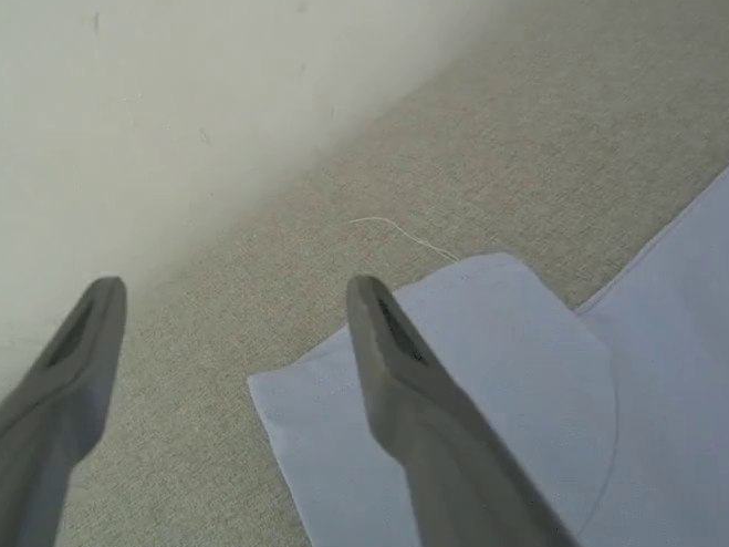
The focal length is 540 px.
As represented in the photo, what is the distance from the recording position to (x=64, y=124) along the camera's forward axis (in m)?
0.370

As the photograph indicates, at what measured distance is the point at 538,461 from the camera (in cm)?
22.3

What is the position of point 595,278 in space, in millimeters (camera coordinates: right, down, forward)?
(102, 2, 267)

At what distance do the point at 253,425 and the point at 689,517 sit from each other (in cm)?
16.8

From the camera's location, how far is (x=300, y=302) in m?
0.291

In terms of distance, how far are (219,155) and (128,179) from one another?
0.286 ft

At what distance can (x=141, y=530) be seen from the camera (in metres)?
0.231

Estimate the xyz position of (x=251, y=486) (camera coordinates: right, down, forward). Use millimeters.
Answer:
(-49, 93, 235)

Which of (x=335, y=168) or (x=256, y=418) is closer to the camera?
(x=256, y=418)

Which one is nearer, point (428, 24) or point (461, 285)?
point (461, 285)

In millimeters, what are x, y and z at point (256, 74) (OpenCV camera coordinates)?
(-93, -173, 457)

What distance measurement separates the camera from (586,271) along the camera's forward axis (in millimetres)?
270

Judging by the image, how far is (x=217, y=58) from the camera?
1.386 ft

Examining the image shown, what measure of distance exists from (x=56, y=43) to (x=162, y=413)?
0.266 metres

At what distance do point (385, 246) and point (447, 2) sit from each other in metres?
0.369

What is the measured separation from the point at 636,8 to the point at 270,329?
327 millimetres

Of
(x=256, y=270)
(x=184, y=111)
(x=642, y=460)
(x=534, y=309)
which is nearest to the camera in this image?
(x=642, y=460)

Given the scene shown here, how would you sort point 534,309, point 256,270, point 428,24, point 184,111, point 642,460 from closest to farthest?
1. point 642,460
2. point 534,309
3. point 256,270
4. point 184,111
5. point 428,24

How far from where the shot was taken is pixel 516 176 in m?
0.315

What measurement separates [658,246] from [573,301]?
4.8 centimetres

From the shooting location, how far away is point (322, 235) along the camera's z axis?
31.8 cm

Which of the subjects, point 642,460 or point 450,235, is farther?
point 450,235

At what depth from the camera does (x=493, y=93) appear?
366 mm
